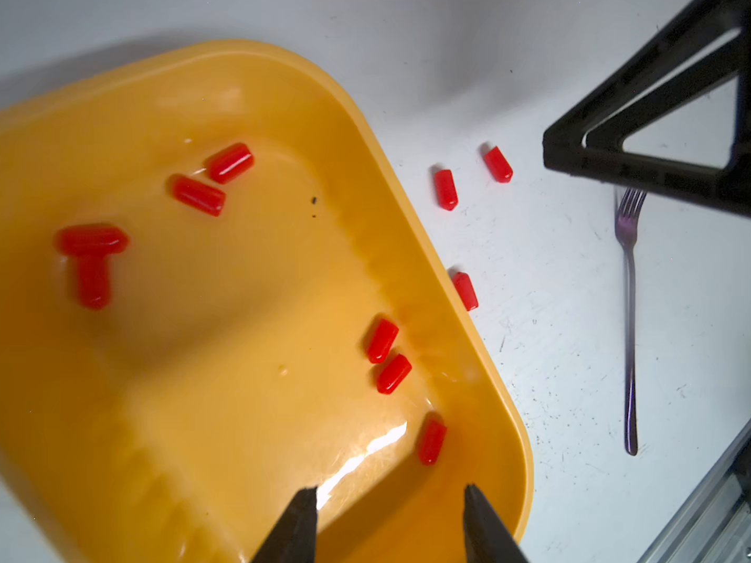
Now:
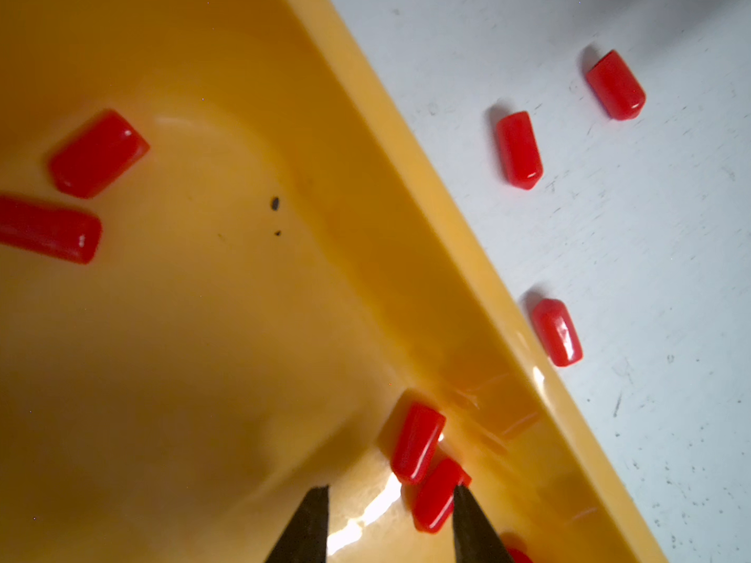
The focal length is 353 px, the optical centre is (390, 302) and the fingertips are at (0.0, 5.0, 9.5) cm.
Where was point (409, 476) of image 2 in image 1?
[376, 360]
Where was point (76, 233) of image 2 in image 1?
[214, 200]
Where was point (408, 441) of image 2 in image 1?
[378, 341]
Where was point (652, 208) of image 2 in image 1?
[522, 231]
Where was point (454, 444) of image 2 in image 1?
[404, 349]
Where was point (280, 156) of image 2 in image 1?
[321, 177]
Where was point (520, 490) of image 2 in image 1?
[444, 384]
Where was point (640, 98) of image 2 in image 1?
[510, 173]
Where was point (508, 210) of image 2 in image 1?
[440, 221]
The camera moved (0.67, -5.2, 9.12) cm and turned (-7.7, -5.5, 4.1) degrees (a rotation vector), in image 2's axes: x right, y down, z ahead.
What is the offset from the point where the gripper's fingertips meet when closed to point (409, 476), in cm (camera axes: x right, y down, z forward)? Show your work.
Match in image 1: (376, 360)
Lens distortion: small
Without the rotation = (376, 360) rotated by (7.7, 5.5, -4.1) degrees = (412, 312)
Parallax in y = 312 - 476 = -164 px
Pixels from centre = 312 - 302 = 10 px
Depth = (focal length * move down - pixels from centre * move ahead) / parallax = (353 * (-5.2) - 10 * 9.12) / (-164) = (-1835.6 - 91.2) / (-164) = -1926.8 / (-164) = 11.7 cm
Right of the camera: about 0.6 cm
Down from the camera: about 5.4 cm
From the fingertips = (right, down, depth) - fingertips = (0.6, 5.4, 11.7) - (0.0, 5.0, 9.5) = (0.6, 0.4, 2.2) cm
Between the fingers? no
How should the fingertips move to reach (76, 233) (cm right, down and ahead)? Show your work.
Match in image 1: (214, 200)
Lens distortion: small
Without the rotation = (214, 200) rotated by (7.7, 5.5, -4.1) degrees = (239, 164)
Parallax in x = 239 - 76 = 163 px
Pixels from centre = 239 - 390 = -151 px
Depth = (focal length * move right - pixels from centre * move ahead) / parallax = (353 * 0.67 - (-151) * 9.12) / 163 = (236.51 - (-1377.12)) / 163 = 1613.63 / 163 = 9.9 cm
Right of the camera: about -8.9 cm
Down from the camera: about -1.8 cm
From the fingertips = (right, down, depth) - fingertips = (-8.9, -1.8, 9.9) - (0.0, 5.0, 9.5) = (-8.9, -6.8, 0.4) cm
Between the fingers? no
